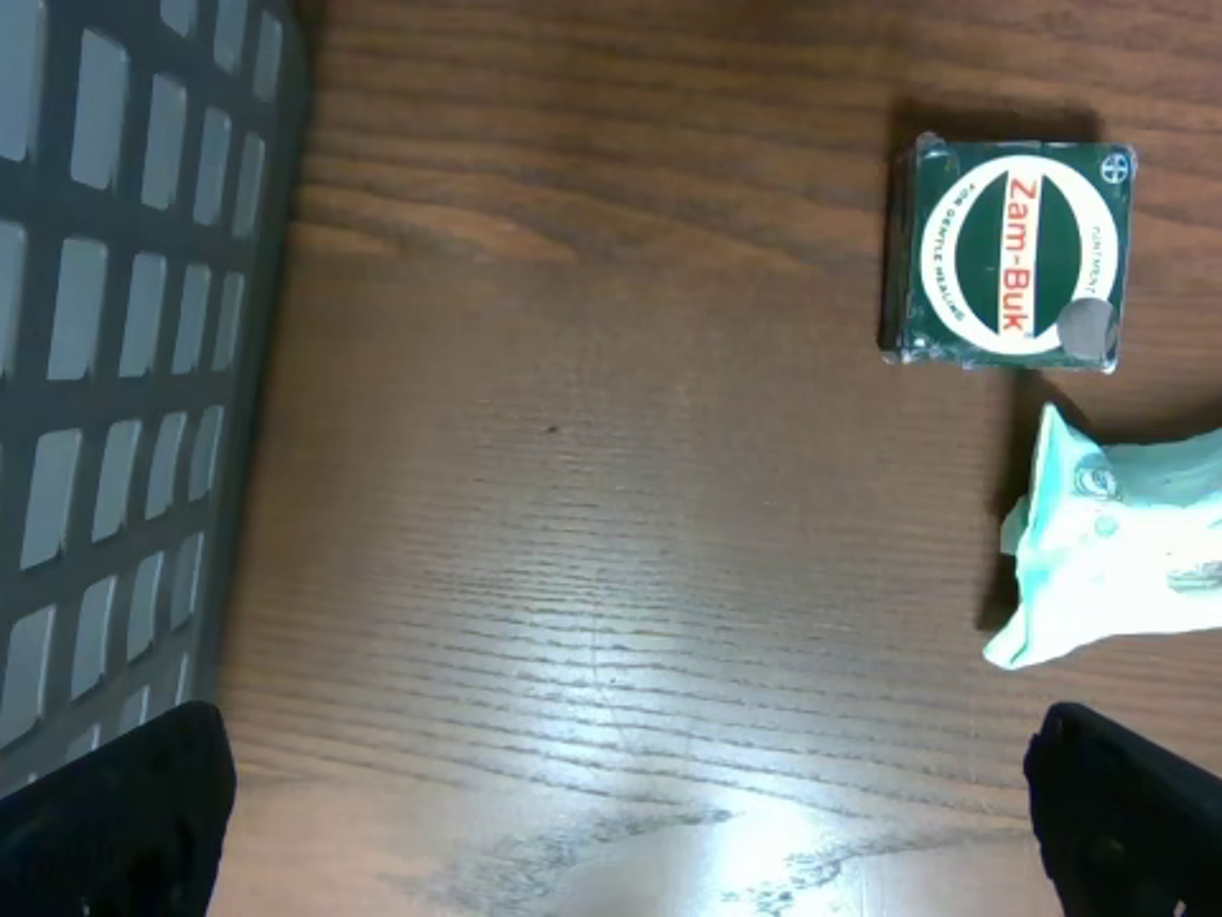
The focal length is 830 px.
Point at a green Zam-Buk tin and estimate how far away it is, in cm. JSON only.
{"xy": [1009, 212], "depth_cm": 23.1}
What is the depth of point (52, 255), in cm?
14.7
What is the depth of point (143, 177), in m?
0.173
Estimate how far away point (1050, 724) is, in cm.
8.9
